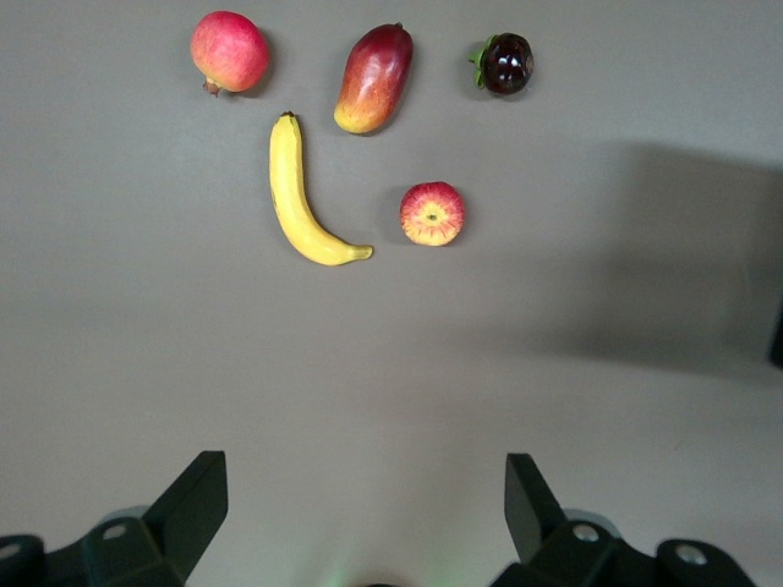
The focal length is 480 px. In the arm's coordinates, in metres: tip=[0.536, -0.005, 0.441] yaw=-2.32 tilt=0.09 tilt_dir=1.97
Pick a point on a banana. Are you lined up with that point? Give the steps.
Banana: pixel (319, 245)
Going straight down, the gripper lands at: (401, 286)
Offset right in the picture ≈ -0.096 m
Offset up in the picture ≈ 0.057 m
Picture right, in the arm's axes = (cos(yaw), sin(yaw)) = (cos(-2.32), sin(-2.32)) = (-0.681, -0.732)
Picture up, in the arm's axes = (-sin(yaw), cos(yaw)) = (0.732, -0.681)
Move = offset right · picture right + offset up · picture up = -0.096 · (-0.681, -0.732) + 0.057 · (0.732, -0.681) = (0.107, 0.031) m
New position = tip + move = (0.536, -0.005) + (0.107, 0.031) = (0.643, 0.026) m
Distance to move = √(0.107² + 0.031²) = 0.111 m
Lined up (within 0.02 m)? 0.111 ≥ 0.02, so no
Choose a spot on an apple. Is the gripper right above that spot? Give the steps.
Apple: pixel (431, 207)
Going straight down, the gripper lands at: (401, 286)
Offset right in the picture ≈ 0.037 m
Offset up in the picture ≈ 0.098 m
Picture right, in the arm's axes = (cos(yaw), sin(yaw)) = (cos(-2.32), sin(-2.32)) = (-0.681, -0.732)
Picture up, in the arm's axes = (-sin(yaw), cos(yaw)) = (0.732, -0.681)
Move = offset right · picture right + offset up · picture up = 0.037 · (-0.681, -0.732) + 0.098 · (0.732, -0.681) = (0.047, -0.094) m
New position = tip + move = (0.536, -0.005) + (0.047, -0.094) = (0.583, -0.099) m
Distance to move = √(0.047² + (-0.094)²) = 0.105 m
Lined up (within 0.02 m)? 0.105 ≥ 0.02, so no
